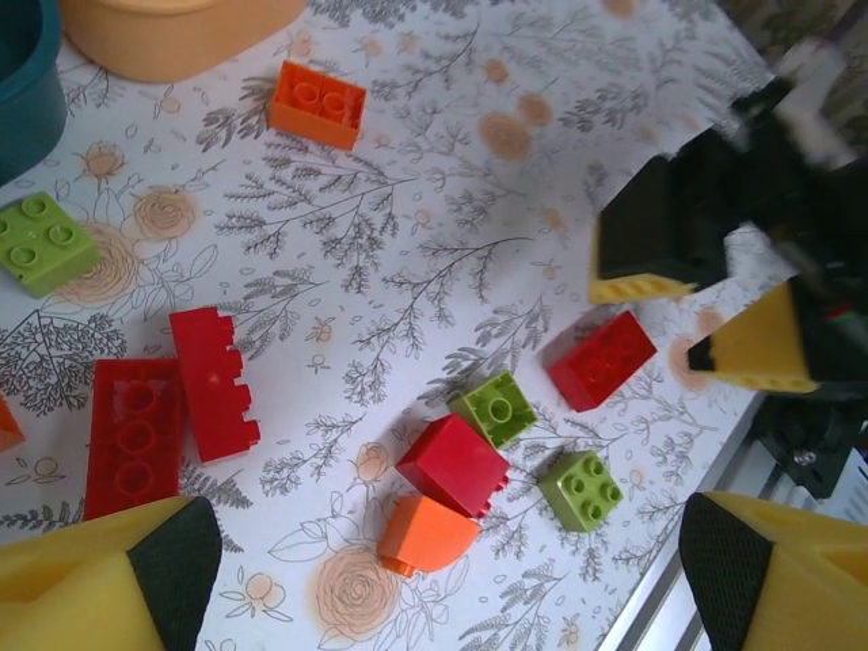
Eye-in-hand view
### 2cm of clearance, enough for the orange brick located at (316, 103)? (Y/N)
N

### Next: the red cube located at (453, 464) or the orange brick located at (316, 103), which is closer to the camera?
the red cube

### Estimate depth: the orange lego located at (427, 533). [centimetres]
23.0cm

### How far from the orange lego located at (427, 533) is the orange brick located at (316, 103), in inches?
9.1in

